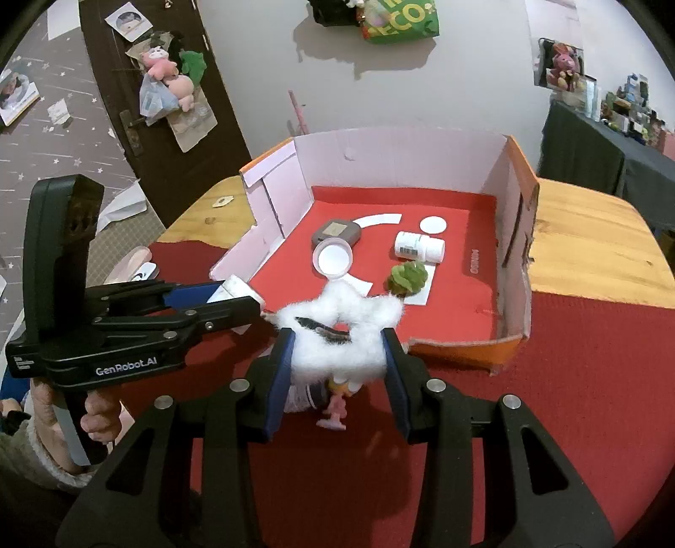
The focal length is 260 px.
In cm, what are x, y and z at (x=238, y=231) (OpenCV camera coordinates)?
(-15.6, -6.2, 40.1)

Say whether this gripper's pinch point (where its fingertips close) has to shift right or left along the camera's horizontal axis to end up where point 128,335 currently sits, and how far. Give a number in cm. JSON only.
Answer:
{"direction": "left", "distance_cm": 10.2}

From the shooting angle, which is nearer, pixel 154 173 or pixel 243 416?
pixel 243 416

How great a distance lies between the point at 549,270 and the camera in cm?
20.9

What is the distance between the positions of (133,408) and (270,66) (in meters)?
1.622

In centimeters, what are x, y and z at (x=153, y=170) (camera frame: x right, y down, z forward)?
(-94.3, -51.6, 103.7)

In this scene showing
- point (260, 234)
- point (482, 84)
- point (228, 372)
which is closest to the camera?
point (228, 372)

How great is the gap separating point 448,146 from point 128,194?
1278 mm

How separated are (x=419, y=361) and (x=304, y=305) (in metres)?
0.068

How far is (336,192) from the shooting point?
1.172 ft

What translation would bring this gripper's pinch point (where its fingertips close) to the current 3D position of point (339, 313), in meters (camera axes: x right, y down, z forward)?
(0.001, -0.014, 0.004)

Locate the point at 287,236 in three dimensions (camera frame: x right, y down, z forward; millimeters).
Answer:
(-64, -45, 347)

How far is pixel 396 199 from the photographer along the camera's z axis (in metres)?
0.326

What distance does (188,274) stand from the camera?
1.135 ft

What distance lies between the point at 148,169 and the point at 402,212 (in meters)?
1.322

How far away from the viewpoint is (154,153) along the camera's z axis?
1.017 metres

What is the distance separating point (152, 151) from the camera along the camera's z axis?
3.283 ft

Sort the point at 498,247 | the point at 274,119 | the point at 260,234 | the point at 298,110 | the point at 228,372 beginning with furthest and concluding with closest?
the point at 274,119, the point at 298,110, the point at 260,234, the point at 498,247, the point at 228,372

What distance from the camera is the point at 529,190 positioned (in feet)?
0.451

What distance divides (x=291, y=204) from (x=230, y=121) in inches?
61.44

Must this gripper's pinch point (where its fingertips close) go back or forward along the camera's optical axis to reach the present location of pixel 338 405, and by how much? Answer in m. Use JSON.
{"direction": "forward", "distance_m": 0.038}

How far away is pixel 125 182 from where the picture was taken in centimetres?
87.1

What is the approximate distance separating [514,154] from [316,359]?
24.3cm

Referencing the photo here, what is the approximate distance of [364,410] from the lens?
17.0 centimetres

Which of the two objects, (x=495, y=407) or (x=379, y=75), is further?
(x=379, y=75)

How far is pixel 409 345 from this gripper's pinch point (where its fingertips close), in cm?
4.5

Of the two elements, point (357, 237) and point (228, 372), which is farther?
point (357, 237)
